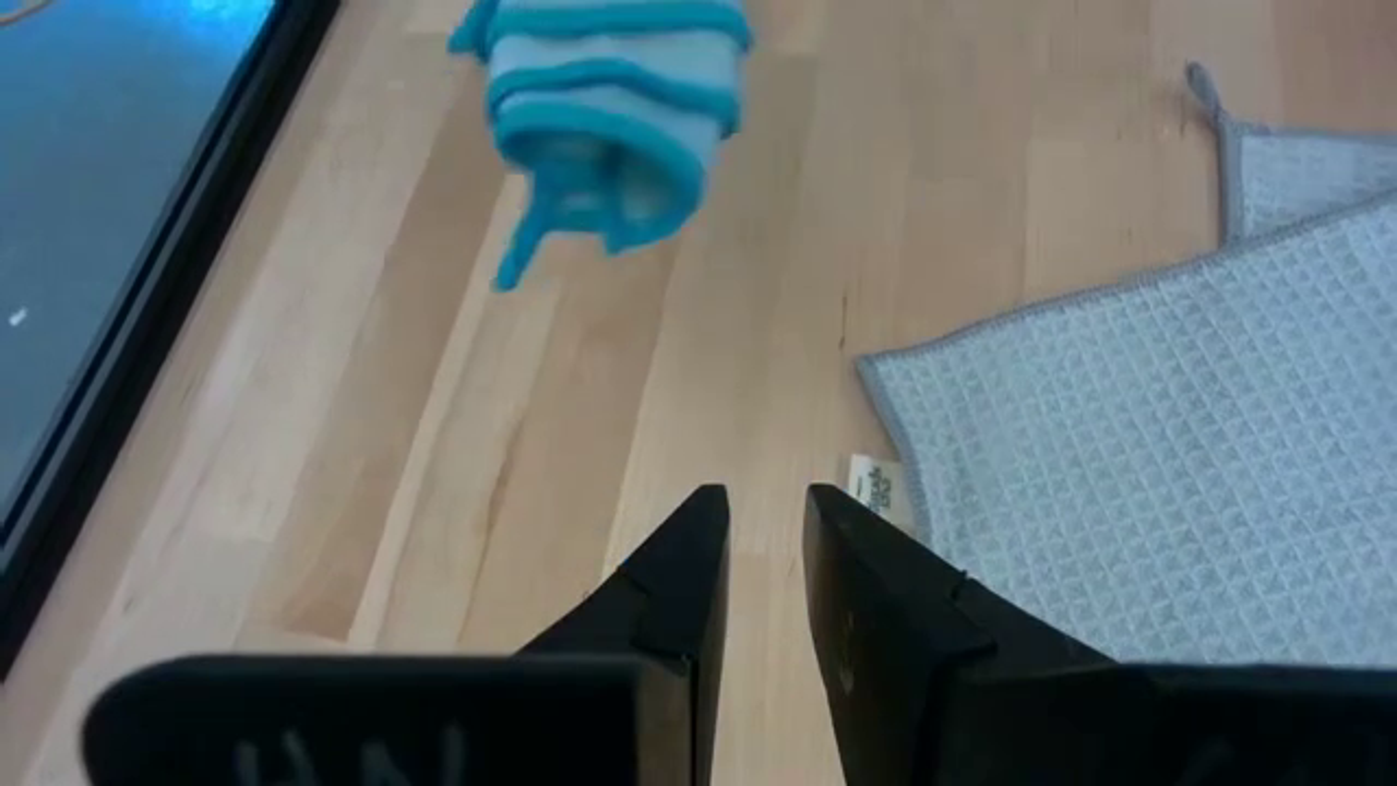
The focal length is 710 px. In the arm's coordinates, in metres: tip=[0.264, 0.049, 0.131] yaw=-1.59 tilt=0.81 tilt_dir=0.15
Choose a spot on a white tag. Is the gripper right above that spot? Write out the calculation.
White tag: at (876, 477)
Going straight down, the gripper lands at: (810, 635)
Offset right in the image ≈ 0.026 m
Offset up in the image ≈ 0.053 m
Image right, in the arm's axes = (cos(yaw), sin(yaw)) = (cos(-1.59), sin(-1.59)) = (-0.019, -1.000)
Image up, in the arm's axes = (-sin(yaw), cos(yaw)) = (1.000, -0.019)
Move = offset right * image right + offset up * image up = 0.026 * (-0.019, -1.000) + 0.053 * (1.000, -0.019) = (0.053, -0.027) m
New position = tip + move = (0.264, 0.049) + (0.053, -0.027) = (0.317, 0.022) m
Length of the move = sqrt(0.053^2 + (-0.027)^2) = 0.059 m
Lined up (within 0.02 m)? 0.059 >= 0.02, so no
